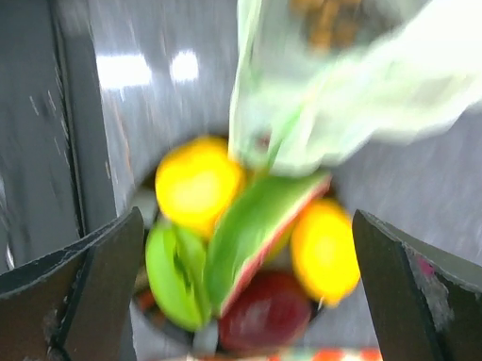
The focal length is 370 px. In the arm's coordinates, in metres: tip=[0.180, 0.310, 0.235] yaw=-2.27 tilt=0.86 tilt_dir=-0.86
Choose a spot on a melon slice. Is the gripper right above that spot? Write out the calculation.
Melon slice: at (255, 230)
Spot straight below the gripper: (214, 191)
Offset right in the picture ~ 0.027 m
Offset up in the picture ~ -0.027 m
Picture right, in the arm's axes = (cos(yaw), sin(yaw)) = (cos(-2.27), sin(-2.27)) = (-0.644, -0.765)
Picture up, in the arm's axes = (-sin(yaw), cos(yaw)) = (0.765, -0.644)
Move = offset right * picture right + offset up * picture up = 0.027 * (-0.644, -0.765) + (-0.027) * (0.765, -0.644) = (-0.038, -0.003) m
Target = tip + move = (0.180, 0.310) + (-0.038, -0.003) = (0.142, 0.307) m
Length of the move = sqrt((-0.038)**2 + (-0.003)**2) = 0.038 m
Lined up (within 0.02 m)? 0.038 >= 0.02, so no
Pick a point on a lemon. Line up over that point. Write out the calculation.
Lemon: at (199, 184)
Spot straight below the gripper: (214, 191)
Offset right in the picture ~ -0.013 m
Offset up in the picture ~ 0.006 m
Picture right, in the arm's axes = (cos(yaw), sin(yaw)) = (cos(-2.27), sin(-2.27)) = (-0.644, -0.765)
Picture up, in the arm's axes = (-sin(yaw), cos(yaw)) = (0.765, -0.644)
Move = offset right * picture right + offset up * picture up = -0.013 * (-0.644, -0.765) + 0.006 * (0.765, -0.644) = (0.013, 0.006) m
Target = tip + move = (0.180, 0.310) + (0.013, 0.006) = (0.193, 0.316) m
Length of the move = sqrt(0.013**2 + 0.006**2) = 0.014 m
Lined up to begin with (within 0.02 m)? 0.014 < 0.02, so yes
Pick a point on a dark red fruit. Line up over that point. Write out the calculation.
Dark red fruit: at (270, 310)
Spot straight below the gripper: (214, 191)
Offset right in the picture ~ 0.046 m
Offset up in the picture ~ -0.103 m
Picture right, in the arm's axes = (cos(yaw), sin(yaw)) = (cos(-2.27), sin(-2.27)) = (-0.644, -0.765)
Picture up, in the arm's axes = (-sin(yaw), cos(yaw)) = (0.765, -0.644)
Move = offset right * picture right + offset up * picture up = 0.046 * (-0.644, -0.765) + (-0.103) * (0.765, -0.644) = (-0.108, 0.031) m
Target = tip + move = (0.180, 0.310) + (-0.108, 0.031) = (0.072, 0.341) m
Length of the move = sqrt((-0.108)**2 + 0.031**2) = 0.112 m
Lined up to begin with (within 0.02 m)? 0.112 >= 0.02, so no
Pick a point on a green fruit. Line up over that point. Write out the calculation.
Green fruit: at (174, 271)
Spot straight below the gripper: (214, 191)
Offset right in the picture ~ -0.033 m
Offset up in the picture ~ -0.070 m
Picture right, in the arm's axes = (cos(yaw), sin(yaw)) = (cos(-2.27), sin(-2.27)) = (-0.644, -0.765)
Picture up, in the arm's axes = (-sin(yaw), cos(yaw)) = (0.765, -0.644)
Move = offset right * picture right + offset up * picture up = -0.033 * (-0.644, -0.765) + (-0.070) * (0.765, -0.644) = (-0.032, 0.070) m
Target = tip + move = (0.180, 0.310) + (-0.032, 0.070) = (0.148, 0.380) m
Length of the move = sqrt((-0.032)**2 + 0.070**2) = 0.077 m
Lined up to begin with (within 0.02 m)? 0.077 >= 0.02, so no
